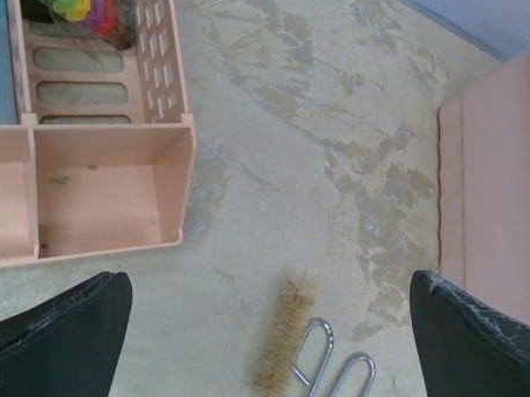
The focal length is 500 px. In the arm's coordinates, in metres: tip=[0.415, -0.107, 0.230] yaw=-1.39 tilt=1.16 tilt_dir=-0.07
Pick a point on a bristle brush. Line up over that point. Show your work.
Bristle brush: at (295, 298)
Going straight down, the gripper lands at: (124, 310)
Gap right in the picture ≈ 0.128 m
Gap up in the picture ≈ 0.013 m
Picture right, in the arm's axes = (cos(yaw), sin(yaw)) = (cos(-1.39), sin(-1.39)) = (0.180, -0.984)
Picture up, in the arm's axes = (-sin(yaw), cos(yaw)) = (0.984, 0.180)
Move = gap right · picture right + gap up · picture up = 0.128 · (0.180, -0.984) + 0.013 · (0.984, 0.180) = (0.036, -0.124) m
Goal = tip + move = (0.415, -0.107) + (0.036, -0.124) = (0.451, -0.231) m
Length of the move = √(0.036² + (-0.124)²) = 0.129 m
Lined up to begin with (within 0.02 m)? 0.129 ≥ 0.02, so no
